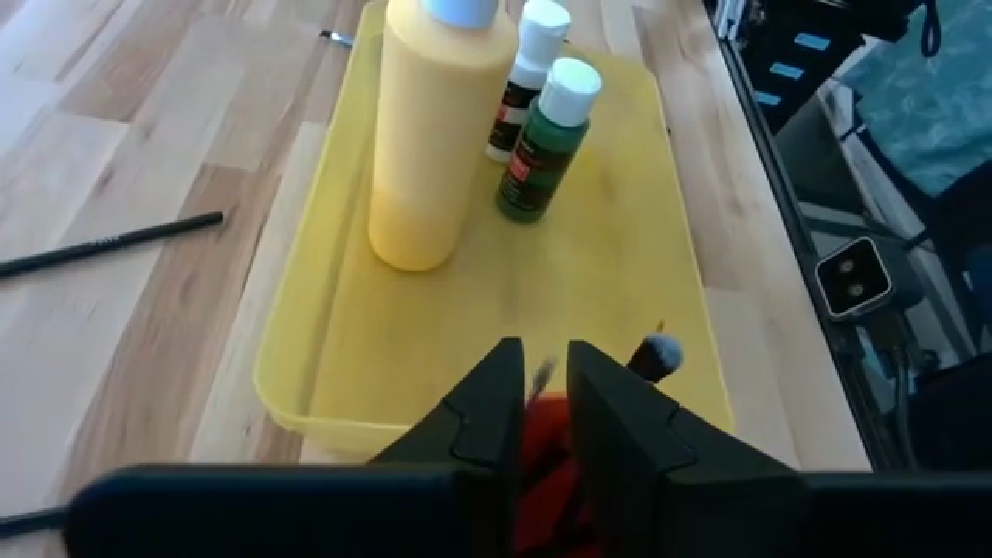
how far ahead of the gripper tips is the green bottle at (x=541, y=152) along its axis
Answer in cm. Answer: 18.3 centimetres
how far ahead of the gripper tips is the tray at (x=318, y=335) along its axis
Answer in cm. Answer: 12.8 centimetres
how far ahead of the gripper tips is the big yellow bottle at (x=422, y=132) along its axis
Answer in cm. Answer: 10.8 centimetres
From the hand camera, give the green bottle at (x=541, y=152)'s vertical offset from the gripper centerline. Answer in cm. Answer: up 2.9 centimetres
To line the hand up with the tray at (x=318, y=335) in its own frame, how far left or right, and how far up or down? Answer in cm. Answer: left 10.0 centimetres and down 5.4 centimetres
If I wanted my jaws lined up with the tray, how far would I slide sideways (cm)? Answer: left 10.0 centimetres
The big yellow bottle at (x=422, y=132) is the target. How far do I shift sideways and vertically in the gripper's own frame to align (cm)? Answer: left 4.1 centimetres and up 4.4 centimetres
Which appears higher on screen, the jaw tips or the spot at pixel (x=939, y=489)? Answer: the jaw tips
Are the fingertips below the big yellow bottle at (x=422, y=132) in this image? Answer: yes
